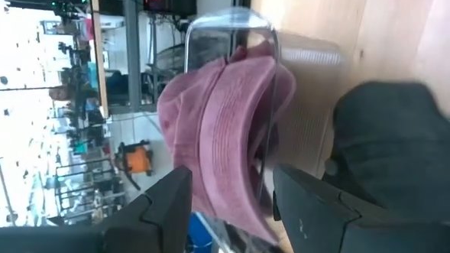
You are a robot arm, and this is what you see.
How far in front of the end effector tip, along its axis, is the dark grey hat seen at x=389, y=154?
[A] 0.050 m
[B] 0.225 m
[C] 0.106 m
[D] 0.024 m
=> [A]
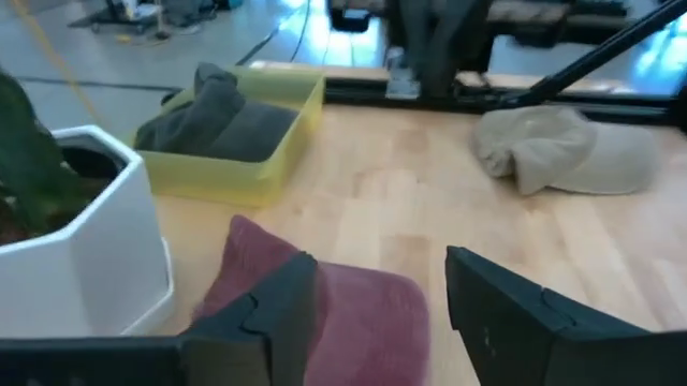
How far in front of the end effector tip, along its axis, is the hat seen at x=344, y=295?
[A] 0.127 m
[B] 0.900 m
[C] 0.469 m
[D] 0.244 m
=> [A]
